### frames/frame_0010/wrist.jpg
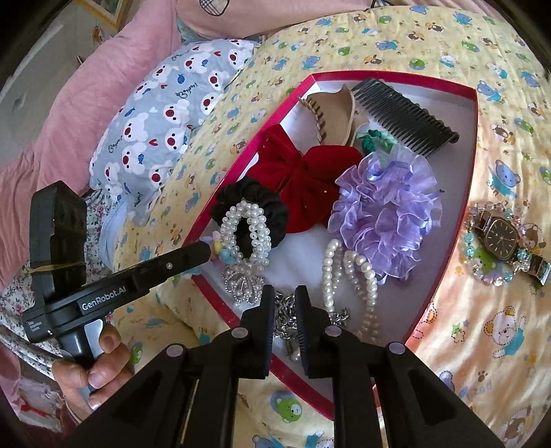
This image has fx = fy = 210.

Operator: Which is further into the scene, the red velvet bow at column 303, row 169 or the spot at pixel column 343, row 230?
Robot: the red velvet bow at column 303, row 169
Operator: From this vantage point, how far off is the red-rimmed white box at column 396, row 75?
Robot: ~15.3 cm
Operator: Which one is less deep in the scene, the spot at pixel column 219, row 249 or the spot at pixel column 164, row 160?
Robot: the spot at pixel column 219, row 249
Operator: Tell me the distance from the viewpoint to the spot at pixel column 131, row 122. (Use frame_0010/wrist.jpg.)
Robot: ~33.4 cm
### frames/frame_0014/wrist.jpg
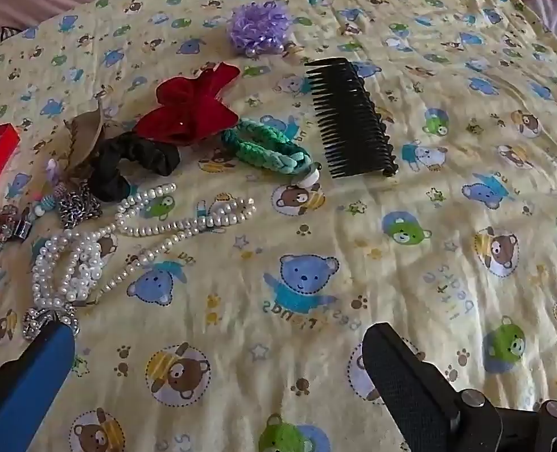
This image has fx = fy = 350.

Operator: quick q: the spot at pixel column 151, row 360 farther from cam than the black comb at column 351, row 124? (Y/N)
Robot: N
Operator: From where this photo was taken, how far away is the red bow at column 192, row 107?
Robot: ~26.0 cm
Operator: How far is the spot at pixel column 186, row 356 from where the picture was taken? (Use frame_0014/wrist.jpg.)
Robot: ~15.1 cm
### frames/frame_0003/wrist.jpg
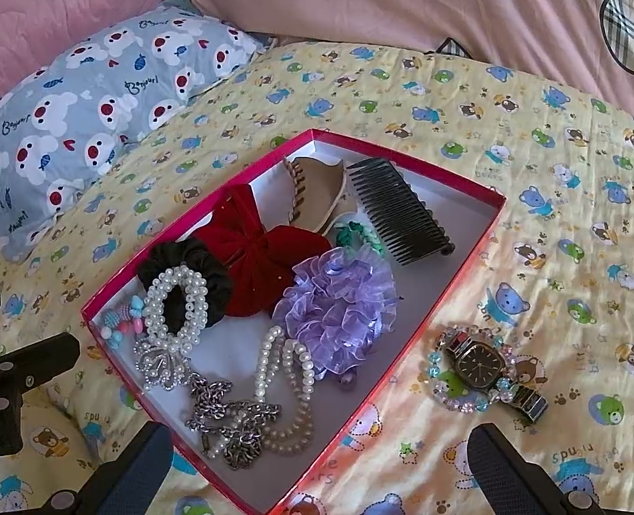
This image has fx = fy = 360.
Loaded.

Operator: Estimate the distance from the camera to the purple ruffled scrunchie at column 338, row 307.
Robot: ~20.0 cm
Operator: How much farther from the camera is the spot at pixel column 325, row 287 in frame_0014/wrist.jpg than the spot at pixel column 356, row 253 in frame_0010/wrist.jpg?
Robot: 5.0 cm
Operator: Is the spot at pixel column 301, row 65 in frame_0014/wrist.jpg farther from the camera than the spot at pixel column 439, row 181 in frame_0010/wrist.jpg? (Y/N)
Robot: Y
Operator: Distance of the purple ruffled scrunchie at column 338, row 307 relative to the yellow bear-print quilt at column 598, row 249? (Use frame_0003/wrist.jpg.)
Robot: ~24.8 cm
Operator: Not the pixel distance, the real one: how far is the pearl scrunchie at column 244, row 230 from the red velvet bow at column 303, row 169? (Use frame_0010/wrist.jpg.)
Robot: ~7.2 cm
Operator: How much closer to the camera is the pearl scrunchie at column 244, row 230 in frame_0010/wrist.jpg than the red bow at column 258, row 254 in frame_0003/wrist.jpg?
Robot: 8.3 cm
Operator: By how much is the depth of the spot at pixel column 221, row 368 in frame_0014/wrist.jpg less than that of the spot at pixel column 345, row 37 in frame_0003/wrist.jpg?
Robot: 33.6 cm
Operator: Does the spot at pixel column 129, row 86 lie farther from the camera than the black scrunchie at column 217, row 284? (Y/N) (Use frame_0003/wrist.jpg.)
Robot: Y
